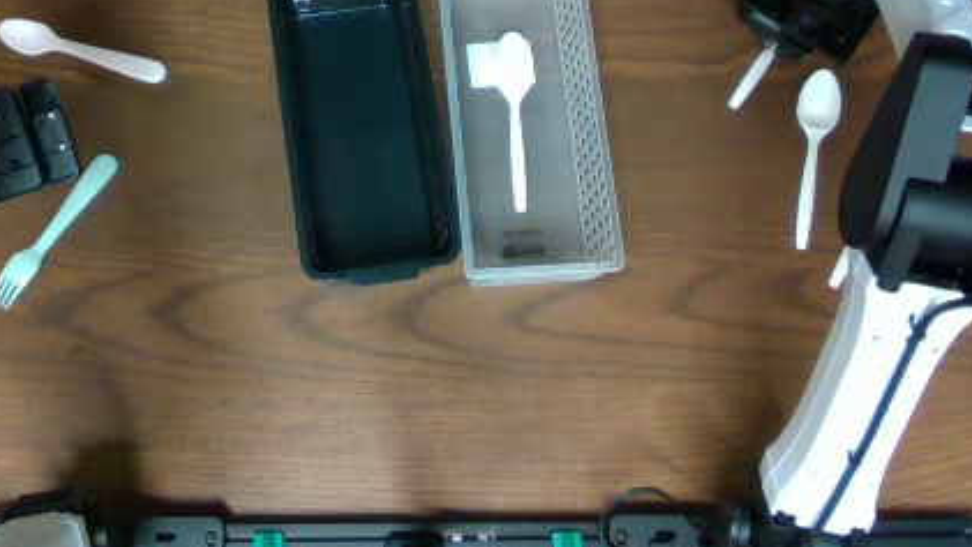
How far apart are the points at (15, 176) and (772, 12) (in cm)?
62.5
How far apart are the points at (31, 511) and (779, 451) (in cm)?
49.8
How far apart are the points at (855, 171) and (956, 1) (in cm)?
11.1
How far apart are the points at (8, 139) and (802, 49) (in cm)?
65.1
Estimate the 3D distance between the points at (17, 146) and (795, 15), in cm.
61.9
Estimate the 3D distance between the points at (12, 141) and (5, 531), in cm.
25.2
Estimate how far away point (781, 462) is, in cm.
68.6
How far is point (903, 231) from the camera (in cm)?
56.7
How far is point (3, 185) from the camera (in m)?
0.640
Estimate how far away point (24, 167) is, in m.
0.641
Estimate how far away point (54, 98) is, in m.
0.667
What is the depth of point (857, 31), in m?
0.879
